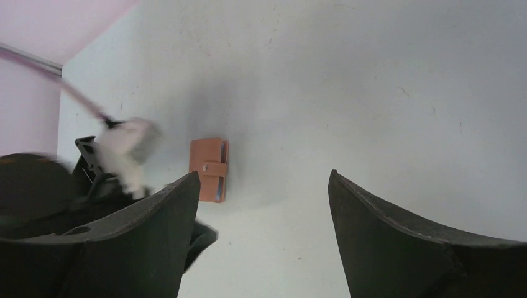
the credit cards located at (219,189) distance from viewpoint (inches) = 16.9
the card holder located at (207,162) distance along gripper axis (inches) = 7.0
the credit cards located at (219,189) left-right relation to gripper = left
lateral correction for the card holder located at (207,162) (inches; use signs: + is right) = -3.7
